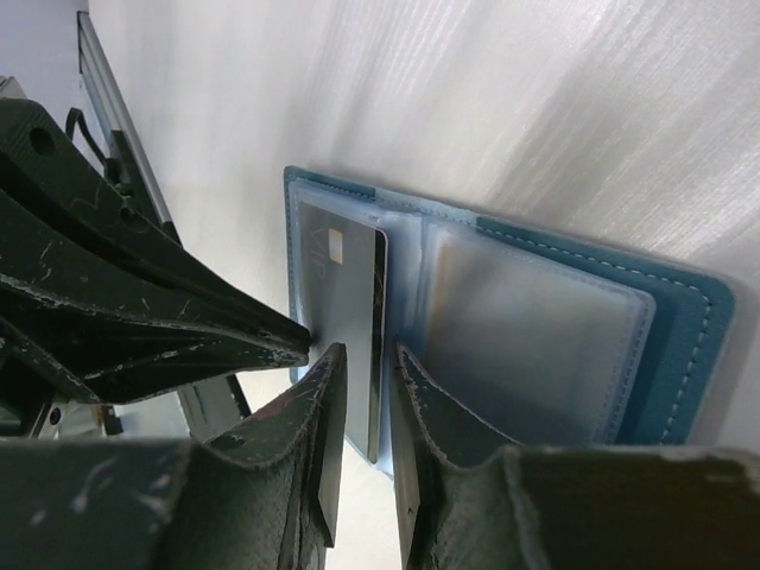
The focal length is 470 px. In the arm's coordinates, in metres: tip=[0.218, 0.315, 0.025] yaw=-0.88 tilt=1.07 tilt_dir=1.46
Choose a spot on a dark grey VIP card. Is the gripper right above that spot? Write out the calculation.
Dark grey VIP card: pixel (344, 252)
Going straight down, the gripper lands at: (377, 349)
Error right in the picture ≈ -0.016 m
Error up in the picture ≈ 0.030 m
Picture right, in the arm's axes = (cos(yaw), sin(yaw)) = (cos(-0.88), sin(-0.88)) = (0.637, -0.771)
Picture up, in the arm's axes = (-sin(yaw), cos(yaw)) = (0.771, 0.637)
Move = error right × picture right + error up × picture up = -0.016 × (0.637, -0.771) + 0.030 × (0.771, 0.637) = (0.013, 0.031) m
New position = tip + move = (0.218, 0.315) + (0.013, 0.031) = (0.231, 0.346) m
Distance to move = √(0.013² + 0.031²) = 0.034 m
Lined up (within 0.02 m)? 0.034 ≥ 0.02, so no
